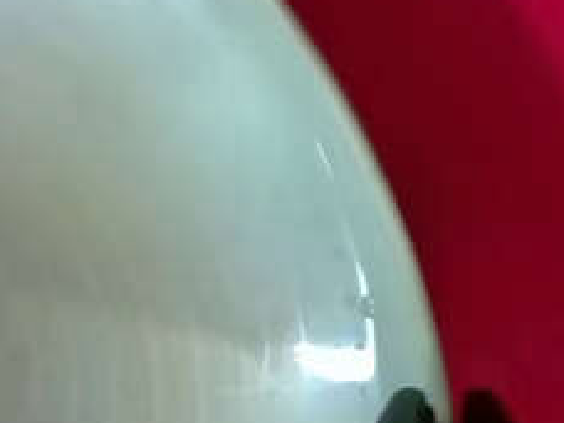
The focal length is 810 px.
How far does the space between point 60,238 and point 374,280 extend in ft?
0.157

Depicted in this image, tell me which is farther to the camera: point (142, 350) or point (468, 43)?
point (142, 350)

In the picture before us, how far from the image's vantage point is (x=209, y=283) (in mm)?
118

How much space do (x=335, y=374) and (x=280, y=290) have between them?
0.014m

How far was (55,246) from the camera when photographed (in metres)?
0.127

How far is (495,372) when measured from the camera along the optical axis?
0.115 metres

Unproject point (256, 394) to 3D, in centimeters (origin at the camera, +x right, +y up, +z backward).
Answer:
(-0.3, -2.6, -12.1)

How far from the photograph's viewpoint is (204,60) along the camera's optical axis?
107 mm

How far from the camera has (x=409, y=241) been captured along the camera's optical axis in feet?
0.372

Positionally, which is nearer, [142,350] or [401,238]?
[401,238]

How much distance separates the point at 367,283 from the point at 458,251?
1.4 cm

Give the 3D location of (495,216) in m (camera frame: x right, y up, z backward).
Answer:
(0.029, -0.001, -0.108)

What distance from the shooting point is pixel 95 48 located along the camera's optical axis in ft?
0.370

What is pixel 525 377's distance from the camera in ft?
0.374

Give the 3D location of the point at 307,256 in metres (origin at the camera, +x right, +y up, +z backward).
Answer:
(0.004, -0.006, -0.110)

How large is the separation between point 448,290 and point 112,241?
0.159 ft

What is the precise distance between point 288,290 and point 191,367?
21 millimetres

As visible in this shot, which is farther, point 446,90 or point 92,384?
point 92,384

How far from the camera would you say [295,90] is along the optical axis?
104 mm

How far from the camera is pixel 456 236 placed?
0.111 metres

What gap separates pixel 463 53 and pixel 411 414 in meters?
0.046
